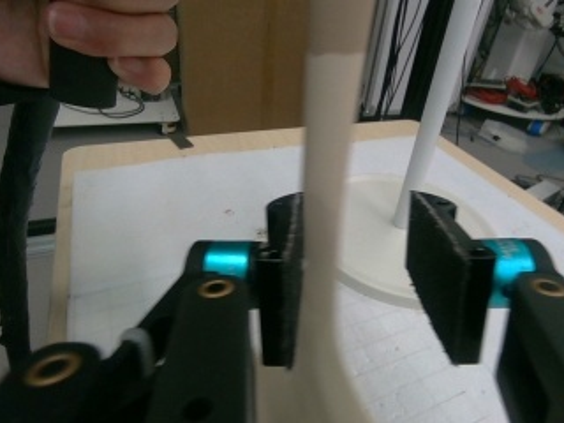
* **the surface at <492, 159> camera range:** 210 centimetres.
* **foreground pick, the surface at <117, 32> vs the surface at <524, 219>:** The surface at <117, 32>.
* **the surface at <339, 307>/the surface at <399, 89> farther from lens:** The surface at <399, 89>.
* **the surface at <520, 363> depth from viewpoint:** 7 centimetres.
* **camera-to-surface at <415, 163> distance:** 34 centimetres.
